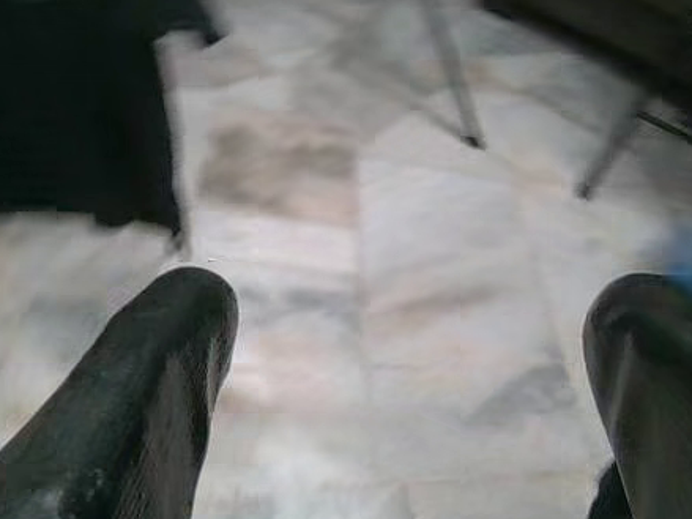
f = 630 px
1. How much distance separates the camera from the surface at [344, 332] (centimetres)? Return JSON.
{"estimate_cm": 98.3}
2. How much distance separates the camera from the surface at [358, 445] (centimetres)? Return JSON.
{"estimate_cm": 86.3}
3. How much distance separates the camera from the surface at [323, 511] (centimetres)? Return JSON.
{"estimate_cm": 80.4}
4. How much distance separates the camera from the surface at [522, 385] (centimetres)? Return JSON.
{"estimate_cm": 94.1}
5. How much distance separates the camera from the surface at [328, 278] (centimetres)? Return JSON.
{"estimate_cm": 105.3}
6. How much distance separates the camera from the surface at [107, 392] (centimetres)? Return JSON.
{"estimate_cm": 6.5}
